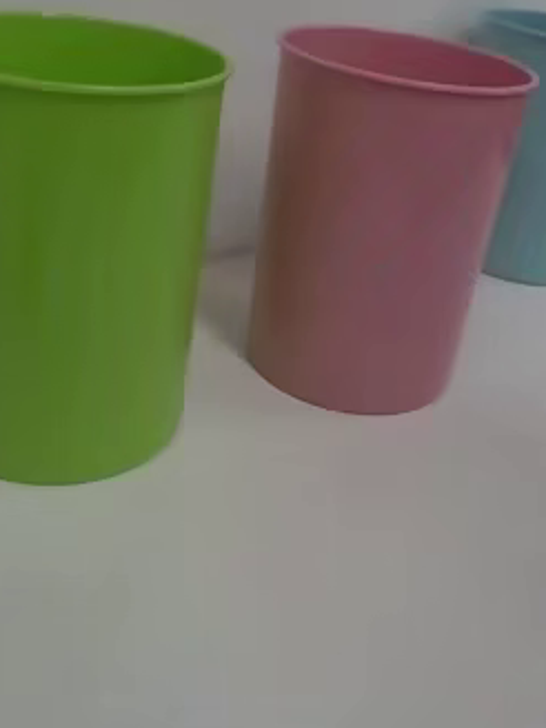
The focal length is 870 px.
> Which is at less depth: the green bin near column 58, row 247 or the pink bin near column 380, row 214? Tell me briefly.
That would be the green bin.
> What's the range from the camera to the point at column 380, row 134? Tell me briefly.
0.475 meters.
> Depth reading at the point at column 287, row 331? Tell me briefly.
It's roughly 0.571 meters from the lens.
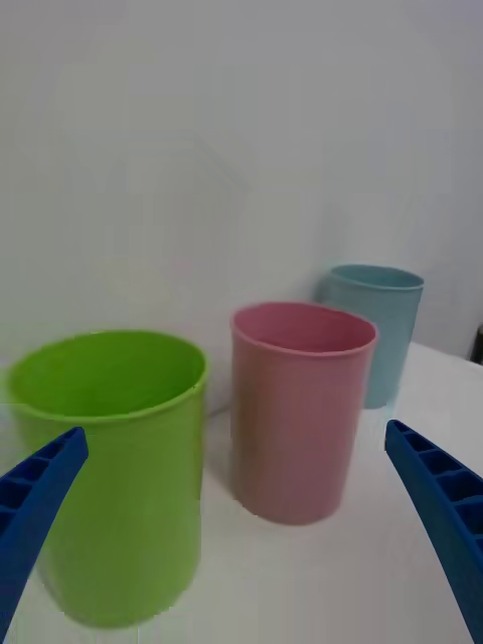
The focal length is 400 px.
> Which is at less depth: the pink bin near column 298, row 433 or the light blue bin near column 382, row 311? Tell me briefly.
That would be the pink bin.
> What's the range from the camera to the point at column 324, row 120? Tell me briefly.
0.626 meters.
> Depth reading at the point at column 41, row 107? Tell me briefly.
It's roughly 0.374 meters from the lens.
